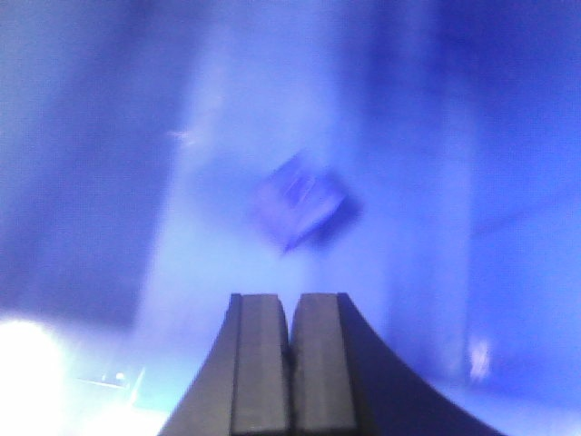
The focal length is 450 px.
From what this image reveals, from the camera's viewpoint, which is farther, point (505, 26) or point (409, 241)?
point (505, 26)

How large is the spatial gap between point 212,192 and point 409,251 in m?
0.152

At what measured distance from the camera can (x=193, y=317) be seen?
0.302 meters

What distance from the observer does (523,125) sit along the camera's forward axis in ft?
1.161

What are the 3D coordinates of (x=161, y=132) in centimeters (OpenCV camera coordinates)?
(-10.5, -5.9, 36.9)

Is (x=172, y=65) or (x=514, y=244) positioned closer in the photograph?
(x=514, y=244)

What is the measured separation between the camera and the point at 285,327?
95mm

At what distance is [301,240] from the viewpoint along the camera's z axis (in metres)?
0.327

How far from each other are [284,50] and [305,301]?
0.370m

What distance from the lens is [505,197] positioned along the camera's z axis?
355mm

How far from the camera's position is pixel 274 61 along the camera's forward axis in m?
0.426

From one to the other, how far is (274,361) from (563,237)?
0.846 feet

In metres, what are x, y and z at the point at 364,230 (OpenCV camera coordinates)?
(0.055, 0.020, 0.332)

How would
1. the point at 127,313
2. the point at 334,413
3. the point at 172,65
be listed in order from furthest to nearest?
the point at 172,65 > the point at 127,313 > the point at 334,413

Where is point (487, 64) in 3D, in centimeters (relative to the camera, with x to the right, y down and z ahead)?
(18.9, -13.3, 43.3)

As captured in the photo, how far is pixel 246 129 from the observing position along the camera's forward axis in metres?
0.391

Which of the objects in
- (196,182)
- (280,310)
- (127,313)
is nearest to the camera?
(280,310)

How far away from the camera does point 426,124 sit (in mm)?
411

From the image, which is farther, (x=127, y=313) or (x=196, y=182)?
(x=196, y=182)

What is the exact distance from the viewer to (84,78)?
0.343 metres

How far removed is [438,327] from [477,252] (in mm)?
65

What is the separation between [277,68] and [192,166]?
139 millimetres

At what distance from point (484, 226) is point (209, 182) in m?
0.224
